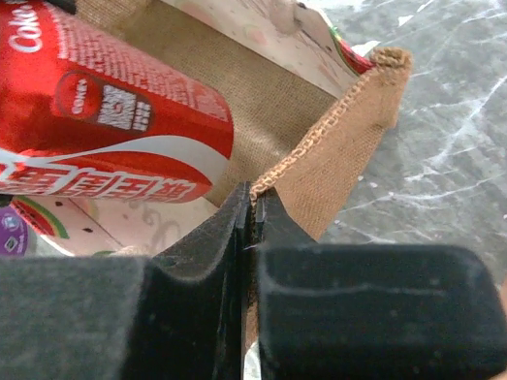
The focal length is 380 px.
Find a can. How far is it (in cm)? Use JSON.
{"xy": [67, 112], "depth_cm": 11.2}
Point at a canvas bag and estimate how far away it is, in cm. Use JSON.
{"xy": [304, 142], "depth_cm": 14.1}
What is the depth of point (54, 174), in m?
0.119
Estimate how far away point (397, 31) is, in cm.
27.2
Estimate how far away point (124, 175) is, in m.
0.141
